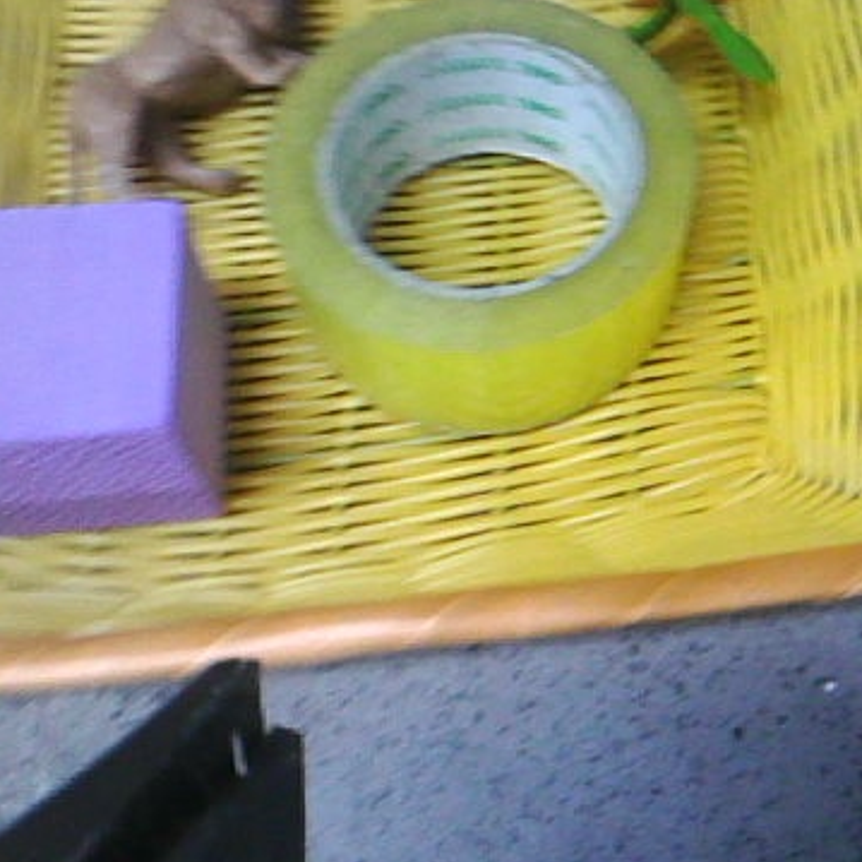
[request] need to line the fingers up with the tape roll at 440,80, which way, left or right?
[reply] Left.
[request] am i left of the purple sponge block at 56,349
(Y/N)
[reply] N.
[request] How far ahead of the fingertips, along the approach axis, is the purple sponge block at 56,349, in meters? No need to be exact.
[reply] 0.15 m.
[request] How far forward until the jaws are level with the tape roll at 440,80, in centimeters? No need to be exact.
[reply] 24 cm.
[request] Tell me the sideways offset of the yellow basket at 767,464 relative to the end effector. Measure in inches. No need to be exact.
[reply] Right by 2 in.
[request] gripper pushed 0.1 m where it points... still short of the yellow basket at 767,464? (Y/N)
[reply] Y.
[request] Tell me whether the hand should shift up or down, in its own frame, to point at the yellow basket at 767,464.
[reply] Down.
